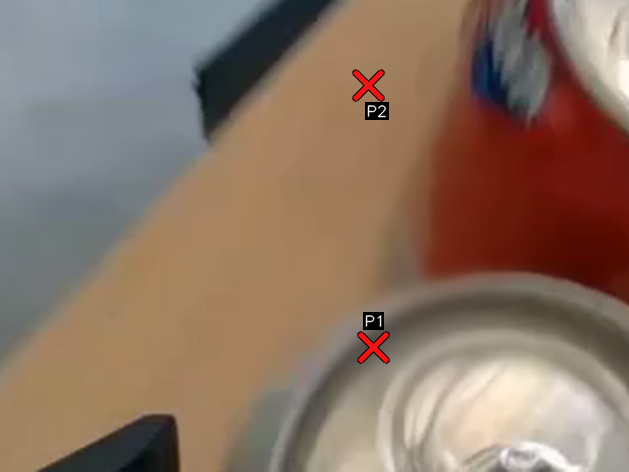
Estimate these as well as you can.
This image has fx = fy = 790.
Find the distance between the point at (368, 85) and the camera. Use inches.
The point at (368, 85) sits about 9.3 in away.
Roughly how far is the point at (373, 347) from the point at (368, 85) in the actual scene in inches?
Approximately 6.5 in.
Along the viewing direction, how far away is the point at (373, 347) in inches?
Approximately 3.3 in.
